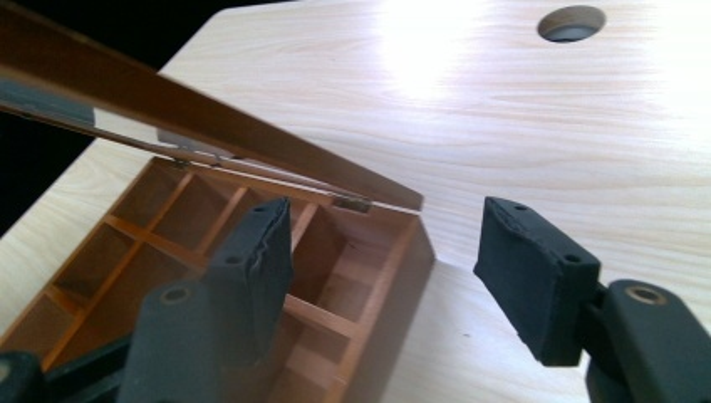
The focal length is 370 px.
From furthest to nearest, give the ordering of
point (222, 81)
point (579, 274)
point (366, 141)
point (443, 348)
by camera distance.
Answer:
point (222, 81), point (366, 141), point (443, 348), point (579, 274)

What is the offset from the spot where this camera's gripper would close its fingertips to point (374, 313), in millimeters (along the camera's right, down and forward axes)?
(1, 46, 60)

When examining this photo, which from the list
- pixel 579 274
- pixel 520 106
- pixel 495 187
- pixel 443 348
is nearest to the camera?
pixel 579 274

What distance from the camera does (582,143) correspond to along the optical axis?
9.40 inches

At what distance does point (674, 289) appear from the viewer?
178mm

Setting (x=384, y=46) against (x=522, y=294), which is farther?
(x=384, y=46)

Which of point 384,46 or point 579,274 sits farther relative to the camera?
point 384,46

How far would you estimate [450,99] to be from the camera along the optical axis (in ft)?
0.999

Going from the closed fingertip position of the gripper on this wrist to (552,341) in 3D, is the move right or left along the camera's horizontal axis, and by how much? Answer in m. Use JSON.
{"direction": "right", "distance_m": 0.032}

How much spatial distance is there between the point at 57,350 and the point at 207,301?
23.8cm

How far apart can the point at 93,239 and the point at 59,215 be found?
20.9 centimetres

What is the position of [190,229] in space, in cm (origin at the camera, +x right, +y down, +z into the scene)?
(-13.0, 2.2, 28.6)

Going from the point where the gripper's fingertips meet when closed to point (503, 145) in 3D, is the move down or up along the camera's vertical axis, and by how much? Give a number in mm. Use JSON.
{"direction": "up", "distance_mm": 46}

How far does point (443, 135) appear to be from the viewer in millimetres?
285

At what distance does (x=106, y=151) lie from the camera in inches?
18.94

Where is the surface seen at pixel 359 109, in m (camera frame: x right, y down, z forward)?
(0.004, -0.085, 0.339)

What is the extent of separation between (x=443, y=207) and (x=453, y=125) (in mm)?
76

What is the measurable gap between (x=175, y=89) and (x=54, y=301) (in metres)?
0.286

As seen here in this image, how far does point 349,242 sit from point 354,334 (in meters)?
0.089

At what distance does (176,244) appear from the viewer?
0.905ft

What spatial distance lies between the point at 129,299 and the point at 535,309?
10.52 inches

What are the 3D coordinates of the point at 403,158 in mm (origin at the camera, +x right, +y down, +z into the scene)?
(38, -33, 287)

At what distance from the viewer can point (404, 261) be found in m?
0.187

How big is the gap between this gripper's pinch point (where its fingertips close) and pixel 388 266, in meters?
0.074

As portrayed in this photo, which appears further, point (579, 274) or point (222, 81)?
point (222, 81)

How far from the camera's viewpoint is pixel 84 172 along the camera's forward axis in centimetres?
47.1

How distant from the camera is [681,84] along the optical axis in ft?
0.777
